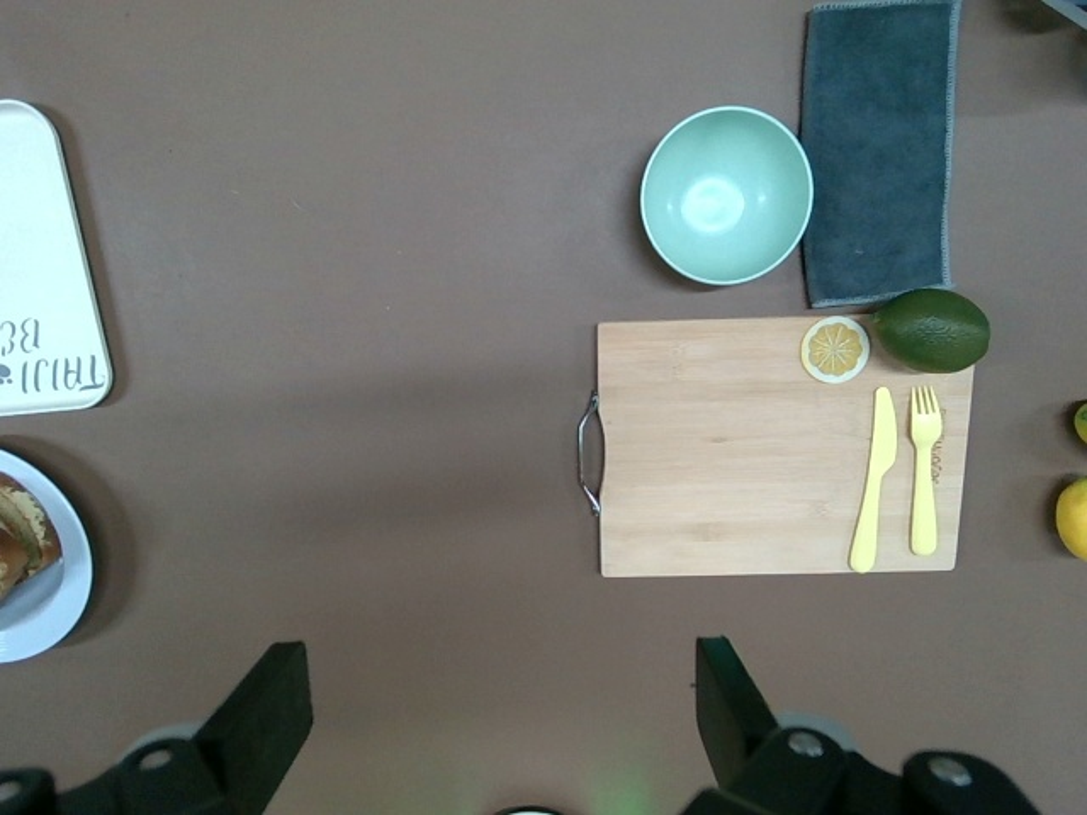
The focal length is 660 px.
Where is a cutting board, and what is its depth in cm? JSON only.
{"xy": [737, 457], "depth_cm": 59.0}
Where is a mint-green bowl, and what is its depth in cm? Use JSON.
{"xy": [726, 182], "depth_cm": 54.4}
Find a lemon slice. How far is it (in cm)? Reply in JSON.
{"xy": [836, 348], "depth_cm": 56.5}
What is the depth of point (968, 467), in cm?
59.2
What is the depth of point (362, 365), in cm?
59.0
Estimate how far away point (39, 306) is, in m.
0.585
